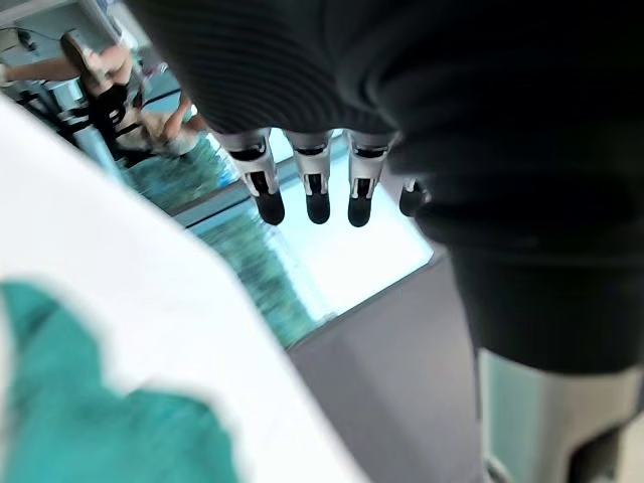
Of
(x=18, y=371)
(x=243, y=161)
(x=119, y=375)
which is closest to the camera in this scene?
(x=243, y=161)

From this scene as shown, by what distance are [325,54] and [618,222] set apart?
0.058m

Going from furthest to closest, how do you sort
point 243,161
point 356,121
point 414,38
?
point 243,161 → point 356,121 → point 414,38

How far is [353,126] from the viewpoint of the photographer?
88mm

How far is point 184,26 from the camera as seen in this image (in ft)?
0.209

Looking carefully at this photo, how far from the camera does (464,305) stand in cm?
6.4

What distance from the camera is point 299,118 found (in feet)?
0.278

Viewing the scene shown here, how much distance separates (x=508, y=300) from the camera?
0.181 ft

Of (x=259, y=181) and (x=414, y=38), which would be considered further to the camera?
(x=259, y=181)

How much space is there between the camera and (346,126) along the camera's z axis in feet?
0.290

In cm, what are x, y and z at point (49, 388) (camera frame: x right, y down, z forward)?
(-17.8, 8.7, 19.1)

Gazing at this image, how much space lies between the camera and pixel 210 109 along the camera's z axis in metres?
0.084

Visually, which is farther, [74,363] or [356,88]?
[74,363]

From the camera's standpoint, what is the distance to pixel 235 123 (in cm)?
8.9

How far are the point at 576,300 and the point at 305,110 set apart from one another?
0.073 meters

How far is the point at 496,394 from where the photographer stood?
0.203 ft

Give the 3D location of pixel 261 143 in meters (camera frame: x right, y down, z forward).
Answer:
(-0.026, -0.040, 0.114)

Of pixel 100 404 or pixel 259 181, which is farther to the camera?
pixel 100 404

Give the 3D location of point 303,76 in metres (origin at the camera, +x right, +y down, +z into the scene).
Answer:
(-0.006, -0.041, 0.072)

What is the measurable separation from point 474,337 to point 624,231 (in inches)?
1.24

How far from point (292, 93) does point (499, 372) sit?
7.9 centimetres
